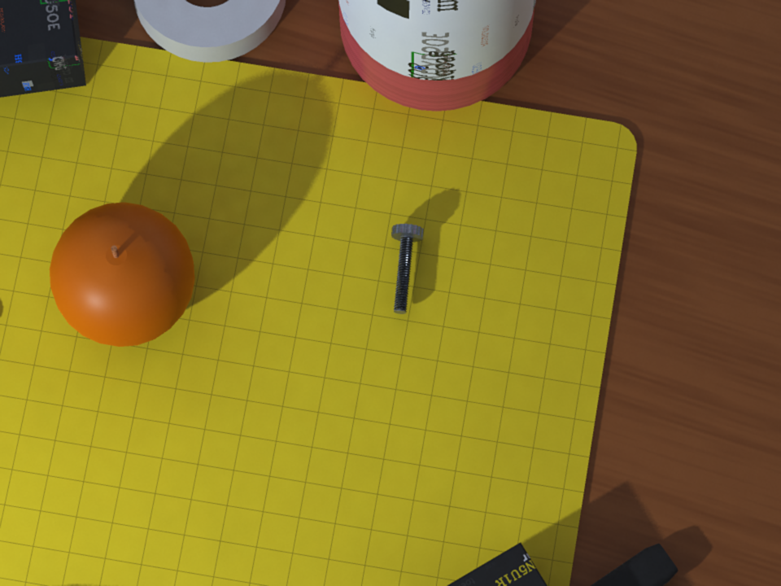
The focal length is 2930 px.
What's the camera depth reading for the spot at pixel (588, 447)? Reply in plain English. The spot at pixel (588, 447) sits 128 cm from the camera.
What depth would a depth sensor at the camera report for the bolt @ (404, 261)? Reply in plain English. In camera coordinates, the bolt @ (404, 261) has a depth of 130 cm.
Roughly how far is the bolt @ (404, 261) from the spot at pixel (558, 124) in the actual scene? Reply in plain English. The distance separating the bolt @ (404, 261) and the spot at pixel (558, 124) is roughly 10 cm.
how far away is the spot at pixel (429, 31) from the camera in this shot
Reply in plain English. Measured from the camera, the spot at pixel (429, 31) is 123 cm away.
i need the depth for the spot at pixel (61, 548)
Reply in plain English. Along the camera's viewing axis, the spot at pixel (61, 548) is 127 cm out.
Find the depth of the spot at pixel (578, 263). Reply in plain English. The scene depth at the spot at pixel (578, 263) is 131 cm.
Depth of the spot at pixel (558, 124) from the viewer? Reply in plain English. From the viewpoint of this photo, the spot at pixel (558, 124) is 133 cm away.
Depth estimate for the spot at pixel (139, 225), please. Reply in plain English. Judging by eye, the spot at pixel (139, 225) is 126 cm from the camera.
